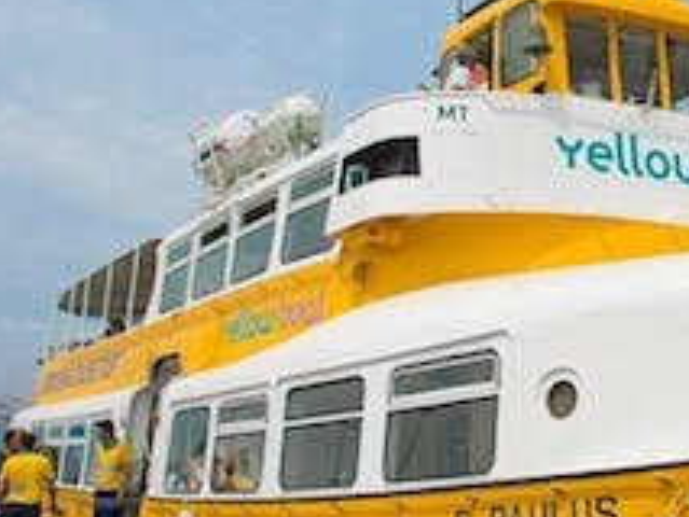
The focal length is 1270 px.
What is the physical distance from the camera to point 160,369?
13055 mm

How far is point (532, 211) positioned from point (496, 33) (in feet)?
6.41

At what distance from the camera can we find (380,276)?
9.14m

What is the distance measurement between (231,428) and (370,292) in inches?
57.2

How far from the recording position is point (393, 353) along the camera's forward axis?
747 centimetres

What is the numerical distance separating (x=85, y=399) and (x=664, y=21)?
9.27 meters

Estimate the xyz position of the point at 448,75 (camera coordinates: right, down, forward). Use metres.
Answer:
(0.86, -1.50, 10.49)

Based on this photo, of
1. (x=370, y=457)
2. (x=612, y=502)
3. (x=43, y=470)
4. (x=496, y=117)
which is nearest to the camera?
(x=612, y=502)

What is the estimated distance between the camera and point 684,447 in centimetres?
594

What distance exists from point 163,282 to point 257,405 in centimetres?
503

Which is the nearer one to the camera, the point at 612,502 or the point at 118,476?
the point at 612,502

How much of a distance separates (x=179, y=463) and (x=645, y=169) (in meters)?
4.46

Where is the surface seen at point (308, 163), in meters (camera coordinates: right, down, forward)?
(-0.26, -0.76, 10.40)

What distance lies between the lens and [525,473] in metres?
6.33

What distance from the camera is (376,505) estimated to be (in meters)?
7.26

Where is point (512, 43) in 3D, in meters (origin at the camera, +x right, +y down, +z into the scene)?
(1.30, -1.65, 9.76)

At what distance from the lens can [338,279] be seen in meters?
9.46

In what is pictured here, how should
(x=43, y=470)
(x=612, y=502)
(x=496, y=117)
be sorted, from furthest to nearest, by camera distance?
(x=43, y=470)
(x=496, y=117)
(x=612, y=502)

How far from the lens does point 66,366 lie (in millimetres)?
18018

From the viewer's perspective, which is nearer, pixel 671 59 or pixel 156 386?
pixel 671 59

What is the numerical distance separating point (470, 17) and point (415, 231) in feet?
8.05

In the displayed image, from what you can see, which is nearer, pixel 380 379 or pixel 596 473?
pixel 596 473

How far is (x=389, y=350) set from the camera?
7.52 metres
